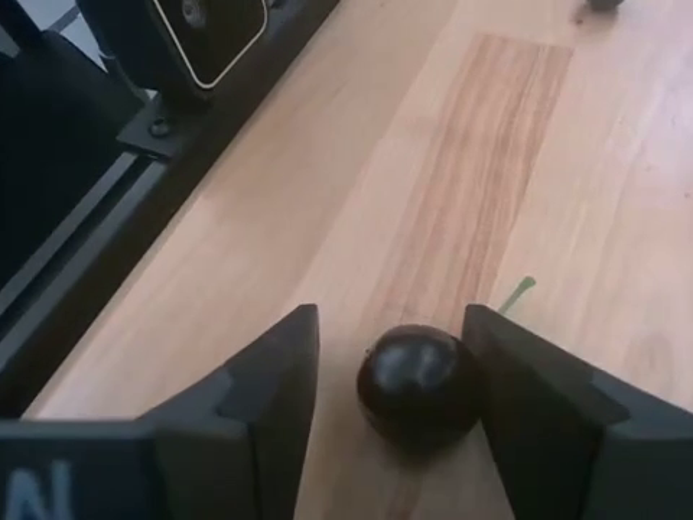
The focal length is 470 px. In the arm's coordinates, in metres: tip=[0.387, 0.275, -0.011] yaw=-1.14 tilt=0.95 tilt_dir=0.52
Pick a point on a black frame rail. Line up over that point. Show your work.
Black frame rail: pixel (107, 188)
Spot straight below the gripper: (396, 338)
Error right in the image ≈ -0.077 m
Error up in the image ≈ 0.042 m
Image right, in the arm's axes = (cos(yaw), sin(yaw)) = (cos(-1.14), sin(-1.14)) = (0.418, -0.909)
Image up, in the arm's axes = (-sin(yaw), cos(yaw)) = (0.909, 0.418)
Move = error right * image right + error up * image up = -0.077 * (0.418, -0.909) + 0.042 * (0.909, 0.418) = (0.006, 0.088) m
Goal = tip + move = (0.387, 0.275) + (0.006, 0.088) = (0.393, 0.363) m
Distance to move = sqrt(0.006^2 + 0.088^2) = 0.088 m
Lined up before the move (within 0.02 m)? 0.088 >= 0.02, so no
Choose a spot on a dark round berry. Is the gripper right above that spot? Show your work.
Dark round berry: pixel (417, 389)
Spot straight below the gripper: (396, 338)
Error right in the image ≈ 0.004 m
Error up in the image ≈ -0.016 m
Image right, in the arm's axes = (cos(yaw), sin(yaw)) = (cos(-1.14), sin(-1.14)) = (0.418, -0.909)
Image up, in the arm's axes = (-sin(yaw), cos(yaw)) = (0.909, 0.418)
Move = error right * image right + error up * image up = 0.004 * (0.418, -0.909) + (-0.016) * (0.909, 0.418) = (-0.013, -0.010) m
Goal = tip + move = (0.387, 0.275) + (-0.013, -0.010) = (0.374, 0.265) m
Distance to move = sqrt((-0.013)^2 + (-0.010)^2) = 0.016 m
Lined up (within 0.02 m)? 0.016 < 0.02, so yes
